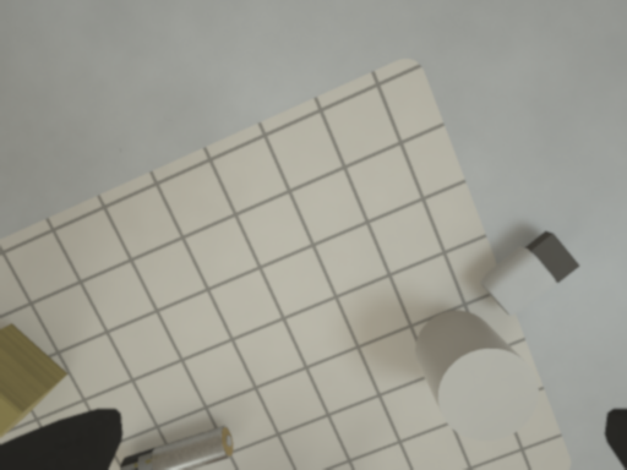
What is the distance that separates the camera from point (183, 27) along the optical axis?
242 millimetres

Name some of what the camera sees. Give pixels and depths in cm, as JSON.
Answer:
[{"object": "battery", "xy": [184, 452], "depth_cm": 26.5}, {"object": "plug", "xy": [529, 273], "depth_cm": 24.3}]

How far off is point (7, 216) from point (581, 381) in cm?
34.9

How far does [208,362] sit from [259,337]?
35 millimetres

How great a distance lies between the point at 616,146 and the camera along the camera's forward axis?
0.814 ft

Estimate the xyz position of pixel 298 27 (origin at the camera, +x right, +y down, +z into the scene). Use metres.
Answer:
(-0.008, -0.110, 0.241)

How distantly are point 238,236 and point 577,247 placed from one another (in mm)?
193

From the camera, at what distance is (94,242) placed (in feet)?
0.860

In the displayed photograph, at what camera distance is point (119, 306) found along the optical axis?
0.880 ft

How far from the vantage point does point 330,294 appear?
0.265 metres

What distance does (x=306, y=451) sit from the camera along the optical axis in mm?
282

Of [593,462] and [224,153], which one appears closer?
[224,153]

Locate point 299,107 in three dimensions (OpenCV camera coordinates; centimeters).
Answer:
(-0.8, -7.0, 24.7)

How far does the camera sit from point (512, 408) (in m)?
0.216

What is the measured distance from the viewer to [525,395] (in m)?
0.215

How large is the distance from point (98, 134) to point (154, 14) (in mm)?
71

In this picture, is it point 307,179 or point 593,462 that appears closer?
point 307,179
